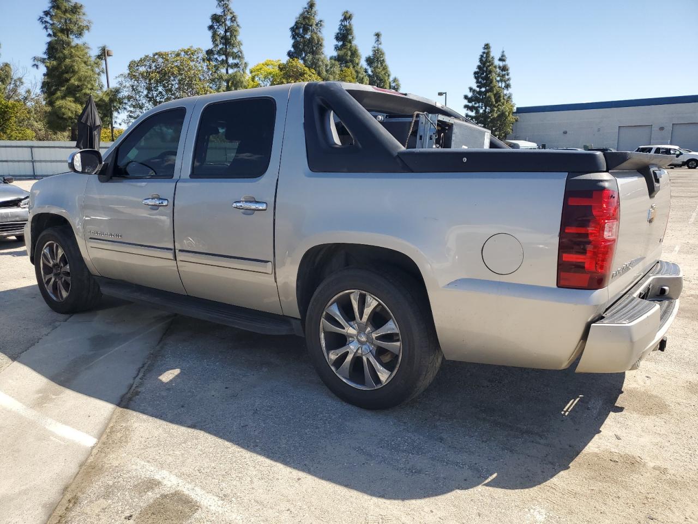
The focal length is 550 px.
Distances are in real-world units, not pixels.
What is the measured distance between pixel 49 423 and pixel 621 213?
328cm

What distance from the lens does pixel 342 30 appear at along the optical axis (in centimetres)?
6581

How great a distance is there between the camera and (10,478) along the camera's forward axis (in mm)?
2641

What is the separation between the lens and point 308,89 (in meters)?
3.51

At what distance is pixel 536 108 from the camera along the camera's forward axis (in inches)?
2304

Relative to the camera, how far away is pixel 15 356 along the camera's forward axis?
4273 mm

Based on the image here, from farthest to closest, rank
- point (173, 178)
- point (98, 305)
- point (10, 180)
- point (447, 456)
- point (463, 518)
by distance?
point (10, 180), point (98, 305), point (173, 178), point (447, 456), point (463, 518)

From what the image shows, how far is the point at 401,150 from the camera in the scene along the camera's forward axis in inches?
118

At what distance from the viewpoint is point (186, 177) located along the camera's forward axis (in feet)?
13.1

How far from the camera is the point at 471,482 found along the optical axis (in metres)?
2.59

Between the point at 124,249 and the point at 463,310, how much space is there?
2.90m

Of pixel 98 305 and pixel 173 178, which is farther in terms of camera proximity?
pixel 98 305

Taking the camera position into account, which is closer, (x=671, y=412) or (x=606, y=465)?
(x=606, y=465)

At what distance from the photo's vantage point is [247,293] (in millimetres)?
3771

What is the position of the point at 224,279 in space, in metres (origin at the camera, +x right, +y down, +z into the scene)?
(-0.86, 0.12, 3.82)

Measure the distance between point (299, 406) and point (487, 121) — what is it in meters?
59.0

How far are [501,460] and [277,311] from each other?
5.54ft

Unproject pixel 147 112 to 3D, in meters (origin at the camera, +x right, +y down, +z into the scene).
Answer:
(-1.64, -1.22, 4.51)

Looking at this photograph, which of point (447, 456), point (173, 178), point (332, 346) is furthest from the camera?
point (173, 178)

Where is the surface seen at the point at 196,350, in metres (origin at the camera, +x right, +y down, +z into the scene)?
(-1.19, 0.69, 4.34)

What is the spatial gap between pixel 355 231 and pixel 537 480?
1.55 metres

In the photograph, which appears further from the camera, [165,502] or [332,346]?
[332,346]

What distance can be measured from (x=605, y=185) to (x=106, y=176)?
377 centimetres
